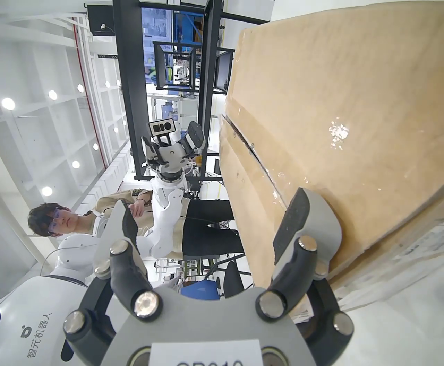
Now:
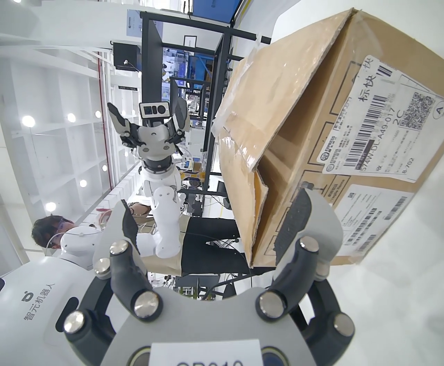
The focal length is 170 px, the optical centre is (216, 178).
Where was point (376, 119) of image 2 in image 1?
out of view
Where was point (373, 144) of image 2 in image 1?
out of view
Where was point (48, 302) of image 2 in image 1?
[48, 335]
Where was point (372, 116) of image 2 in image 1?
out of view
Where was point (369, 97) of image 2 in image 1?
out of view
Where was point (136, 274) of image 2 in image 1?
on the gripper
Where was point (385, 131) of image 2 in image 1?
out of view
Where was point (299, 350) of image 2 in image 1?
on the gripper
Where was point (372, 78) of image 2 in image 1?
out of view
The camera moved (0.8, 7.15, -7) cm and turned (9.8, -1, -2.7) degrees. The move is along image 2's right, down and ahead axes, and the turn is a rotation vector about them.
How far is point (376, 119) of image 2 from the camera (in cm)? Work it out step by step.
Same point in image 1: out of view, so can't triangulate
Depth by eye ≈ 12.1 cm
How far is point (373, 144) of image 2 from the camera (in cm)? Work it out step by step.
Same point in image 1: out of view, so can't triangulate
Depth by eye ≈ 13.2 cm
